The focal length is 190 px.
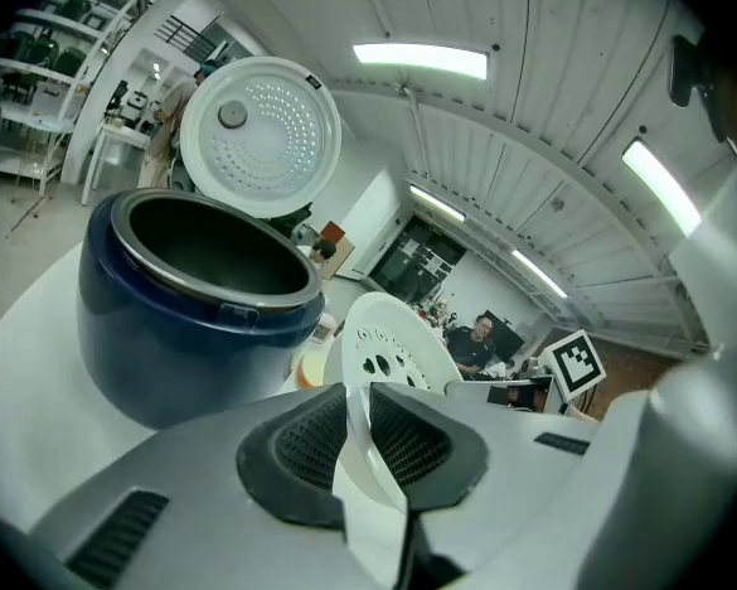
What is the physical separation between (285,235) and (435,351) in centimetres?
296.4

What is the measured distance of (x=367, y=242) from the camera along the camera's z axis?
422.9cm

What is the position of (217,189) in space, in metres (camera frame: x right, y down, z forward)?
(-0.233, -0.164, 0.220)

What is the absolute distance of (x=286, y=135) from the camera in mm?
243

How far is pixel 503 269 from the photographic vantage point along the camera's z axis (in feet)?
12.88

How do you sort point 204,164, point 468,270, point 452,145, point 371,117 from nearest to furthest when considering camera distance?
1. point 204,164
2. point 452,145
3. point 371,117
4. point 468,270

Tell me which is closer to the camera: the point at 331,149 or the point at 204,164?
the point at 204,164

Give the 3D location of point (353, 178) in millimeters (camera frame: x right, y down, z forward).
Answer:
(-253, -2114, 3103)

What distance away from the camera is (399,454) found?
7.9cm

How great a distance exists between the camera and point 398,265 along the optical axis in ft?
15.84

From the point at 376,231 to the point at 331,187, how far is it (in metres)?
1.41

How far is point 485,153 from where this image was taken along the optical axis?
1.81 meters

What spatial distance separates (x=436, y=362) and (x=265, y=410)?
0.20m

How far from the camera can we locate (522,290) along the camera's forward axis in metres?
3.88

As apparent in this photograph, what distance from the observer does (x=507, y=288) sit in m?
4.05

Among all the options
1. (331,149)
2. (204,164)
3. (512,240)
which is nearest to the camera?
(204,164)

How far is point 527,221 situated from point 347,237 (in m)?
3.09

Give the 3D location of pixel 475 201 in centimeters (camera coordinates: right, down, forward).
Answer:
(191.1, -164.4, 293.5)

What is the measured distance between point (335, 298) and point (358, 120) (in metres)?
3.26

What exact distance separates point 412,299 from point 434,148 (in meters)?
2.32

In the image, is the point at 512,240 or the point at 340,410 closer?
the point at 340,410

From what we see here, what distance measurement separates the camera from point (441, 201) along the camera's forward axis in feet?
9.77

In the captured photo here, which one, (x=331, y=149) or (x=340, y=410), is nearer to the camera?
(x=340, y=410)
